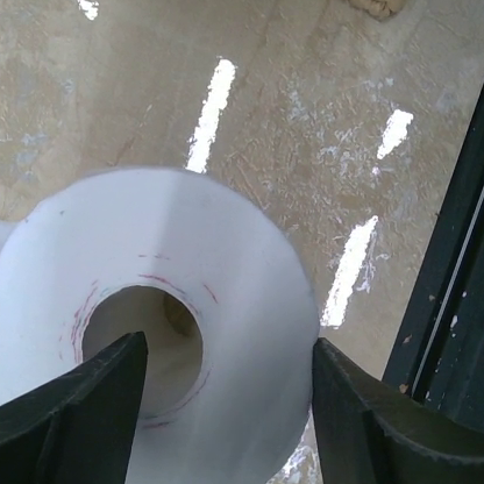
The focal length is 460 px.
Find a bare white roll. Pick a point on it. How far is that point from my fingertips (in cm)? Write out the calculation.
Where the fingertips would meet: pixel (225, 345), depth ~ 14.8 cm
Bare white roll: pixel (221, 424), depth ~ 13.6 cm
Ahead = object depth - fingertip depth = 13.6 - 14.8 = -1.2 cm
Right of the fingertips ~ -0.1 cm
Down from the fingertips ~ 2.2 cm
Total distance = sqrt(ahead**2 + right**2 + down**2) = sqrt((-1.2)**2 + (-0.1)**2 + 2.2**2) = 2.5 cm
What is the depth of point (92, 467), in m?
0.095
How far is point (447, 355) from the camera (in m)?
0.248
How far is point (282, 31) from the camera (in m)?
0.242
